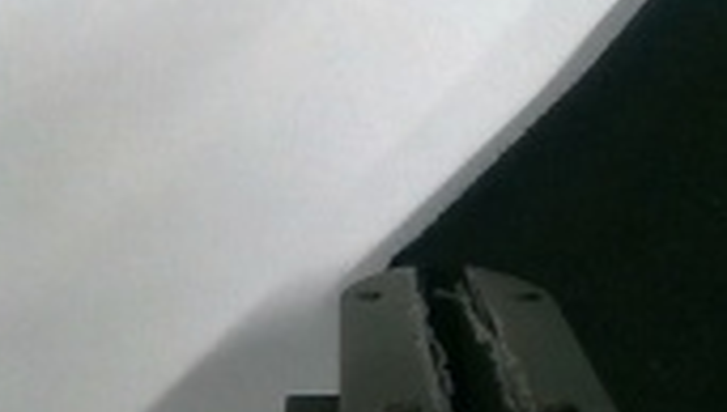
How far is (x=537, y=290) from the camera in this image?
0.321 feet

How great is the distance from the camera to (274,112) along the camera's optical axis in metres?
0.13

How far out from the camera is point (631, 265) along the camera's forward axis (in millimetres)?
108

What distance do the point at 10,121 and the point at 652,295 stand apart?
0.08 meters

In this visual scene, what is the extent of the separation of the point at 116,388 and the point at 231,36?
51mm

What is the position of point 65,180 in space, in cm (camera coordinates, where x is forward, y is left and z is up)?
(11.7, 3.8, 0.3)

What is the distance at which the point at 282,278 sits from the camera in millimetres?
117

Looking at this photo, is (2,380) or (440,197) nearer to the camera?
(2,380)

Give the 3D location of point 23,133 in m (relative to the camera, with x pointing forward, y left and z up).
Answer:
(0.119, 0.043, 0.009)

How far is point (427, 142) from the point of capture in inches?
5.07

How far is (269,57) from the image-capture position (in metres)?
0.13

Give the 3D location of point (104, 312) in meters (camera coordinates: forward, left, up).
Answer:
(0.111, 0.031, -0.013)

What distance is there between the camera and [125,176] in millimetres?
119

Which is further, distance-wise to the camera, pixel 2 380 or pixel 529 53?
pixel 529 53

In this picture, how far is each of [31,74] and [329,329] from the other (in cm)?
5.1

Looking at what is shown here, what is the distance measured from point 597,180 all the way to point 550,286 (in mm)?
30

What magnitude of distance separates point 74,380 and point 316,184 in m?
0.04

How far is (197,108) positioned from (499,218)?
43mm

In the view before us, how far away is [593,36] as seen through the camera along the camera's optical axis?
142 millimetres

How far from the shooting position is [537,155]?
130 millimetres
